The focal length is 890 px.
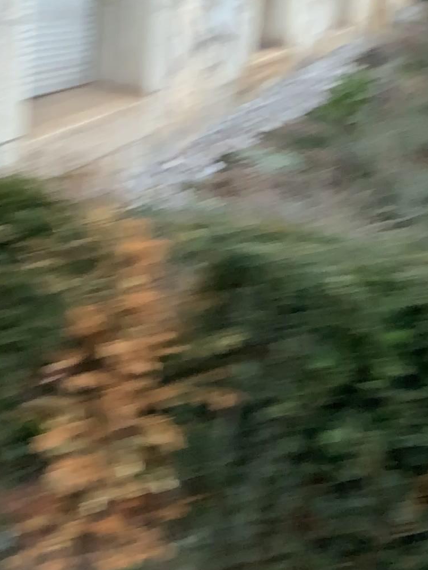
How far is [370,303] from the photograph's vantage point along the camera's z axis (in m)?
1.53

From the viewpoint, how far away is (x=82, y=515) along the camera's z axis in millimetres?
1866

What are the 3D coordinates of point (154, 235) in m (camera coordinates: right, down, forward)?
(-0.11, -0.10, 1.73)

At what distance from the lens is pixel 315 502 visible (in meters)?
1.77

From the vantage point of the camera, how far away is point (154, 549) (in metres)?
1.89

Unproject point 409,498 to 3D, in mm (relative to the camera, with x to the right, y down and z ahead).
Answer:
(369, 401, 1720)

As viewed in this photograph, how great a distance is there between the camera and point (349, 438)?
1.67m

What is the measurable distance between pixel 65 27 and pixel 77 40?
0.72 ft

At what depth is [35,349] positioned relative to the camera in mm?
1653

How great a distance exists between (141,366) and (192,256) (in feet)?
0.77

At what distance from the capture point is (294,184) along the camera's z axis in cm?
385

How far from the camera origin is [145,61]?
4.55m

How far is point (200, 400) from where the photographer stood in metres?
1.84

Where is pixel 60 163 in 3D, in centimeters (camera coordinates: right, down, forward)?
(-59, -47, 348)
